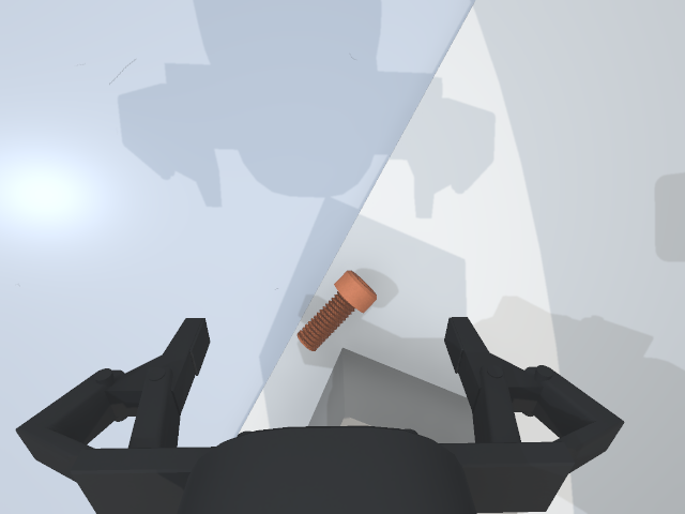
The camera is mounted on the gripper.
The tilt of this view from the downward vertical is 7°.
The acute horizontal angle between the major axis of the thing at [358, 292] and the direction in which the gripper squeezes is 47°.
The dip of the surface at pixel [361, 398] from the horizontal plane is 90°.
